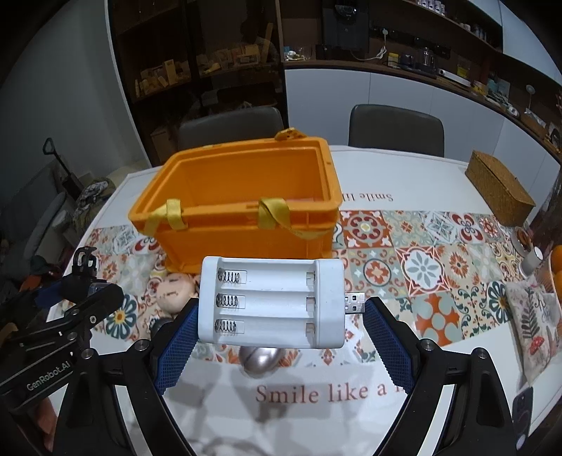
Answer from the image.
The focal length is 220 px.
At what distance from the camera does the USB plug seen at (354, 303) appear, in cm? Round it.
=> 11 cm
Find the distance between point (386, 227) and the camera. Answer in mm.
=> 394 mm
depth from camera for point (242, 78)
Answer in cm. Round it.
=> 118 cm
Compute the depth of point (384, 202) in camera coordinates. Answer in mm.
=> 442 mm
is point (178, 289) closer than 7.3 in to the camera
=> no
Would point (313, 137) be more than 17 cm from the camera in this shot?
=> yes
